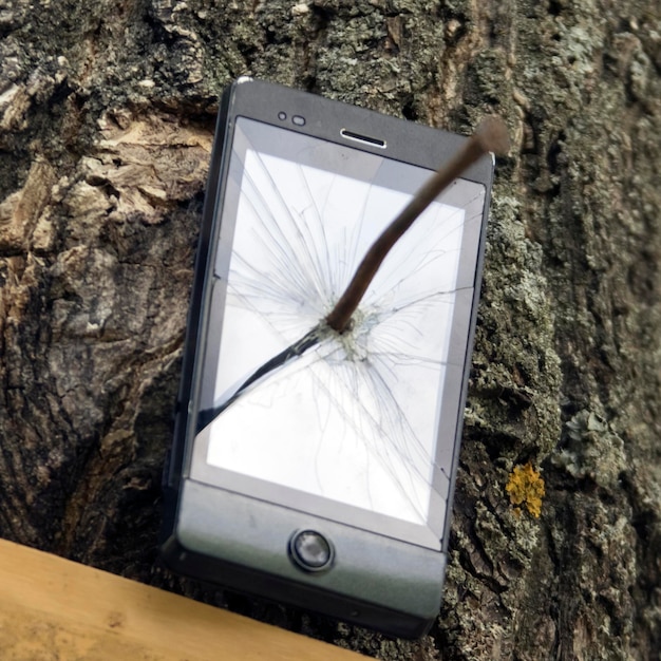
the smartphone width (real): 6.0 centimetres
the white screen at pixel (342, 377) long side: 7.3 centimetres
the white screen at pixel (342, 377) width, estimated: 5.0 centimetres
width (the yellow lichen patch): 0.8 centimetres
